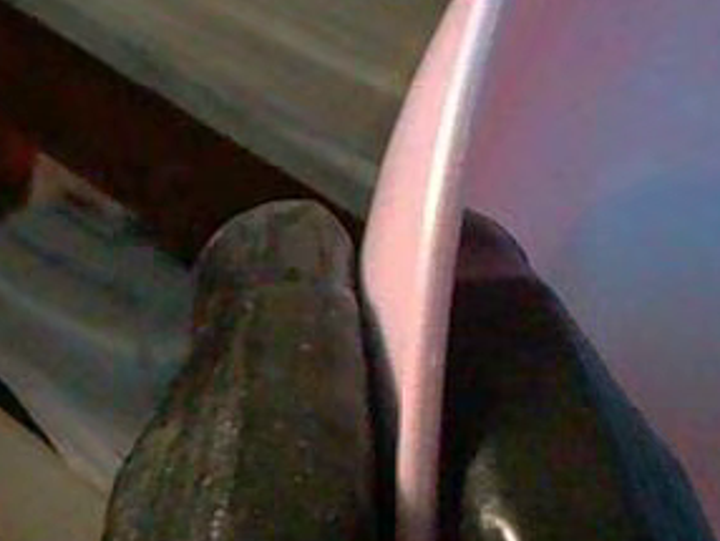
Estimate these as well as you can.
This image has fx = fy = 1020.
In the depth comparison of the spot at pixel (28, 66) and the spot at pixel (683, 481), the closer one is the spot at pixel (683, 481).
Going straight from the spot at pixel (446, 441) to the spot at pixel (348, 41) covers 14.1 in.
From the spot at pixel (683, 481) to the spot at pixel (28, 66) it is 14.9 in.
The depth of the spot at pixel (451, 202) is 2.7 in.
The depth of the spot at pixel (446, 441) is 2.6 in.
